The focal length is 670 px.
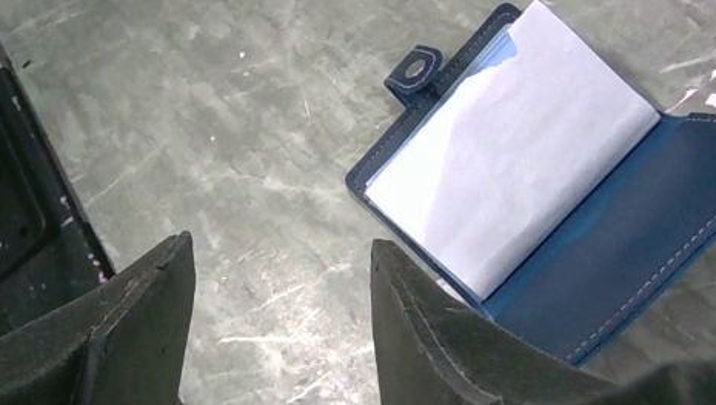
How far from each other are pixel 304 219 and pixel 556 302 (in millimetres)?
121

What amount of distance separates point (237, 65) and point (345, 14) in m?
0.060

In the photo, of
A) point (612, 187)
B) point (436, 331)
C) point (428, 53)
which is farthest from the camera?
point (428, 53)

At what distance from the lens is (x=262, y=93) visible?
1.059 feet

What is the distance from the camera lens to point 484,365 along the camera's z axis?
7.9cm

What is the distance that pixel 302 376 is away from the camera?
0.293m

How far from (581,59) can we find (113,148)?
235mm

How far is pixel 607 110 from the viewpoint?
0.831 feet

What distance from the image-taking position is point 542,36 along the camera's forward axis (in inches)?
9.72

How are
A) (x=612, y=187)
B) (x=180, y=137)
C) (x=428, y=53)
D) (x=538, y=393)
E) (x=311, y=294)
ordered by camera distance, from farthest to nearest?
1. (x=180, y=137)
2. (x=311, y=294)
3. (x=428, y=53)
4. (x=612, y=187)
5. (x=538, y=393)

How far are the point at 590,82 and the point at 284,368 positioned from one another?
0.172 meters

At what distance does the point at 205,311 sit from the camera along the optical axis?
1.027 feet

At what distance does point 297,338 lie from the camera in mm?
296

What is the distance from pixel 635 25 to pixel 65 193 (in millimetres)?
290

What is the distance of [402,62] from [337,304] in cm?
10.7

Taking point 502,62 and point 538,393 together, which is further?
point 502,62

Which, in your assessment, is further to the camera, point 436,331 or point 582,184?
point 582,184

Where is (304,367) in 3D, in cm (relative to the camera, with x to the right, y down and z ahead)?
(-2.4, 7.1, 29.3)

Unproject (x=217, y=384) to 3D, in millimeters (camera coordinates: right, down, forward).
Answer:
(-64, 83, 305)

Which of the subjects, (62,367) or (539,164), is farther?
(539,164)

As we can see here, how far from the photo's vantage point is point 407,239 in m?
0.277

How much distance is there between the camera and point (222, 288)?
0.312 m

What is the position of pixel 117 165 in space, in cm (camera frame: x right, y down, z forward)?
(-12.7, -1.9, 34.4)
